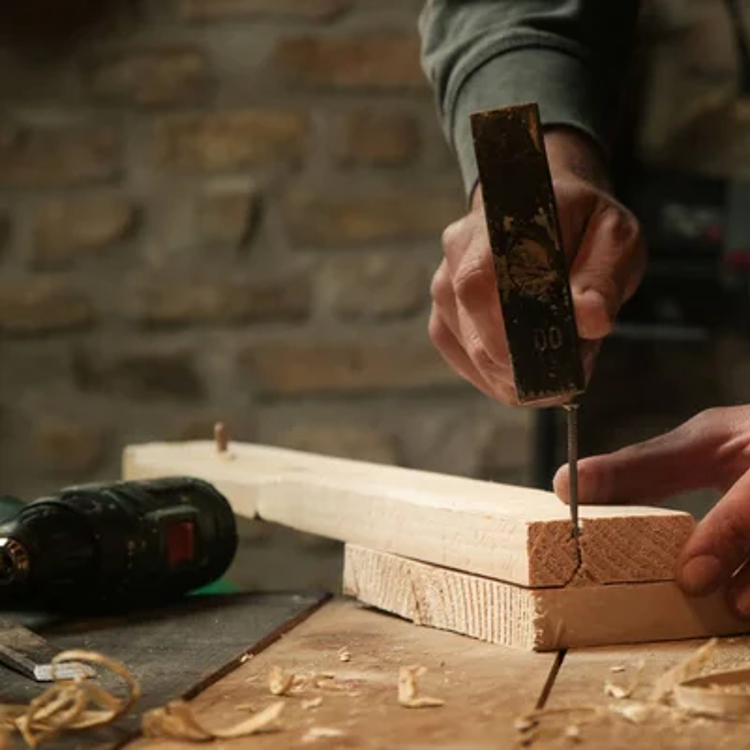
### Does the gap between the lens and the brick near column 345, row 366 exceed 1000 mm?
Yes

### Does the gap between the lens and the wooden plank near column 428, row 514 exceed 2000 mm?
No

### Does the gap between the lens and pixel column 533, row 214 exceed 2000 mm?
No

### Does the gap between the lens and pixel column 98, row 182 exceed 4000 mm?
No

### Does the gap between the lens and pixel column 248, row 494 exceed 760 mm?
Yes

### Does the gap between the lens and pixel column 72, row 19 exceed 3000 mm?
No

